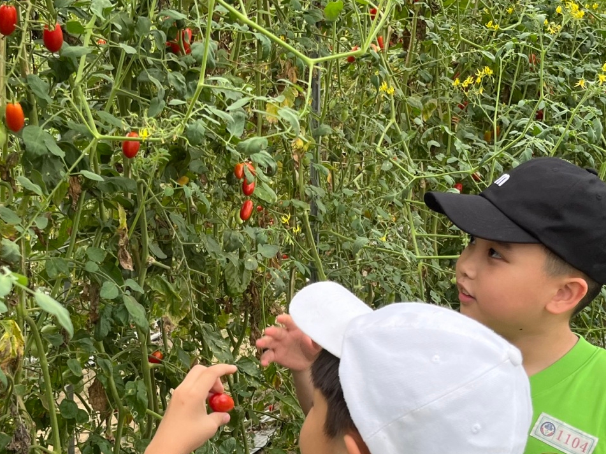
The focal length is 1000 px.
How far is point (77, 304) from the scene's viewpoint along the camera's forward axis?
59.4 inches

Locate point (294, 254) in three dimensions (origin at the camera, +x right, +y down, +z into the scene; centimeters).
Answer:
(-2, 6, 212)

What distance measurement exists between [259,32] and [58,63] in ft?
0.98

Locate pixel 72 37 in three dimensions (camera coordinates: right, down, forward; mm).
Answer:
(-318, -261, 1382)

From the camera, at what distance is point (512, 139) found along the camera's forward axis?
8.92ft

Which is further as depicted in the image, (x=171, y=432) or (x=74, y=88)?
(x=74, y=88)

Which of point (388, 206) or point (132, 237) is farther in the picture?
point (388, 206)

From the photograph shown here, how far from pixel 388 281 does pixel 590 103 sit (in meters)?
1.20

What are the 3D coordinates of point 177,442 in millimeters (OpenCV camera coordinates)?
(-125, 215, 978)

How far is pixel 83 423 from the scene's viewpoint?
1.55 m

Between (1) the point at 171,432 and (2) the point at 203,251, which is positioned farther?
(2) the point at 203,251

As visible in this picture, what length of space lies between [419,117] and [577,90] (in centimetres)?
84

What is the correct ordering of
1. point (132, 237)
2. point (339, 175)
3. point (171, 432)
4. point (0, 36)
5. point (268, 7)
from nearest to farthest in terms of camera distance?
point (171, 432) → point (0, 36) → point (132, 237) → point (268, 7) → point (339, 175)

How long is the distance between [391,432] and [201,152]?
0.69m

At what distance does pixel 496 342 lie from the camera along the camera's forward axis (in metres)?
0.96

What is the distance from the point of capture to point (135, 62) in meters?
1.48

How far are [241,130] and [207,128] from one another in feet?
0.42

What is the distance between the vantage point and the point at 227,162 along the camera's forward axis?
1.59 m

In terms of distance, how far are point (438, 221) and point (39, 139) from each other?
1.61 metres

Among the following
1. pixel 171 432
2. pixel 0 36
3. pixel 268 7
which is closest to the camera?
pixel 171 432

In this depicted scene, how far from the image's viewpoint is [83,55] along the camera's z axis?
49.4 inches

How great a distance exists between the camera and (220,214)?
5.71 ft

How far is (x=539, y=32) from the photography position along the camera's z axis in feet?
8.82
